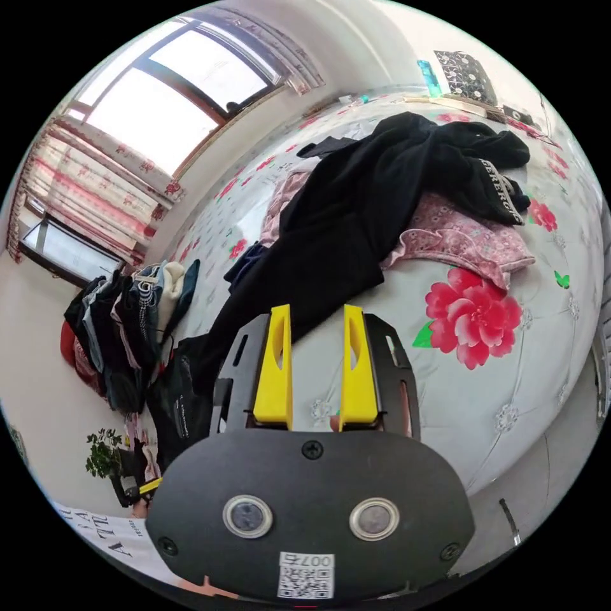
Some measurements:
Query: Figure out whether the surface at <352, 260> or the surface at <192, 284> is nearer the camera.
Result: the surface at <352, 260>
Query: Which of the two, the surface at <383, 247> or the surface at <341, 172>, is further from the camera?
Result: the surface at <341, 172>
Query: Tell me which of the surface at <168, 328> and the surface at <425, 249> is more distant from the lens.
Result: the surface at <168, 328>
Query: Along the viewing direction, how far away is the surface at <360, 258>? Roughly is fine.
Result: 285 mm
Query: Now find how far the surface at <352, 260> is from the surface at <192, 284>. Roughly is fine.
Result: 770 mm
